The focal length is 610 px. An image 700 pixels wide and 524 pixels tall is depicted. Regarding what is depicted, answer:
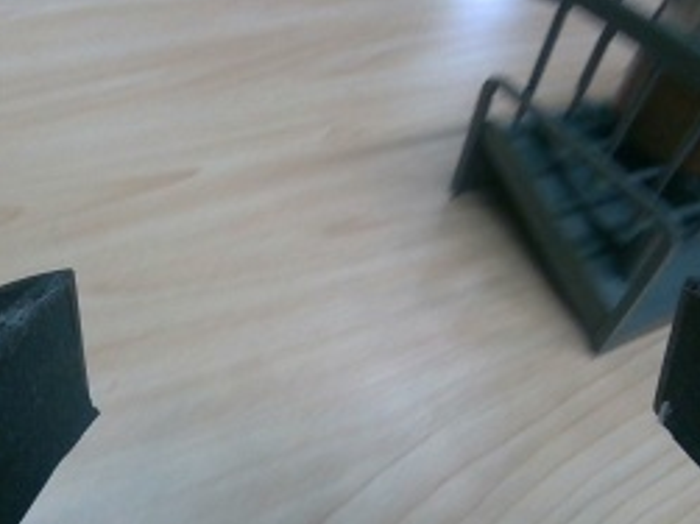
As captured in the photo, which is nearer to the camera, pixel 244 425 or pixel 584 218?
pixel 244 425

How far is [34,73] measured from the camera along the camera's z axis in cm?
29.3

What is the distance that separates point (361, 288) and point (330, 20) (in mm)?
219

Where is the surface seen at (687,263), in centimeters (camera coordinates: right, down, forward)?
(12.8, 0.1, 23.6)

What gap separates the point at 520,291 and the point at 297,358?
0.09 m

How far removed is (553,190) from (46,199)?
0.645 feet

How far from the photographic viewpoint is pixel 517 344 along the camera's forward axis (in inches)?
8.63

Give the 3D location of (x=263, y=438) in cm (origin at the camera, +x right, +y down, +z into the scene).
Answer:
(-2.6, 5.3, 17.9)

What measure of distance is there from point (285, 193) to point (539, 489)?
0.489ft

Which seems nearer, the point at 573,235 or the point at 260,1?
the point at 573,235

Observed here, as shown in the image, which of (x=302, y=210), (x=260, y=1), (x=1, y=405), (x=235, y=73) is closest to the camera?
(x=1, y=405)

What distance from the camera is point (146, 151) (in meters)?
0.26

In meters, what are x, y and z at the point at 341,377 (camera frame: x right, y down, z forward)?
(-0.003, 0.038, 0.198)

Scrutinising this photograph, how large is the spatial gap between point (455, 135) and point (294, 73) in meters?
0.09

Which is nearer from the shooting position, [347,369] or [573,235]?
[347,369]

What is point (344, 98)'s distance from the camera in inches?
12.46

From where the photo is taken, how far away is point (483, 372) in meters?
0.21

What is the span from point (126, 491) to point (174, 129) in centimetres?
17.1

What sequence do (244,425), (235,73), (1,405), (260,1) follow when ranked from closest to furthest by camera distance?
(1,405)
(244,425)
(235,73)
(260,1)

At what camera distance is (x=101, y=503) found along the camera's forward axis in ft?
0.52

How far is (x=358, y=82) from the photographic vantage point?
13.00 inches

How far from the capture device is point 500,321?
225 millimetres

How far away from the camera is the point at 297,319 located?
212 millimetres
